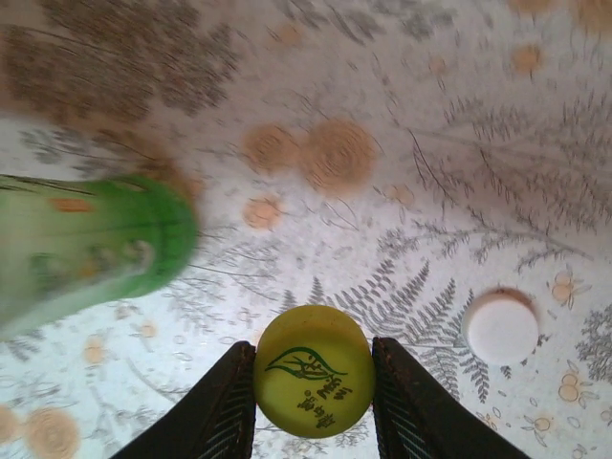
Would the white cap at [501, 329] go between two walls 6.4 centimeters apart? yes
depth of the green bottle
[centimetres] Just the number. 13.5
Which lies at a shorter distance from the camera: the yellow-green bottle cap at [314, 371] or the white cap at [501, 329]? yellow-green bottle cap
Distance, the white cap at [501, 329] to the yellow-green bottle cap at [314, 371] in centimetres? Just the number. 16.4
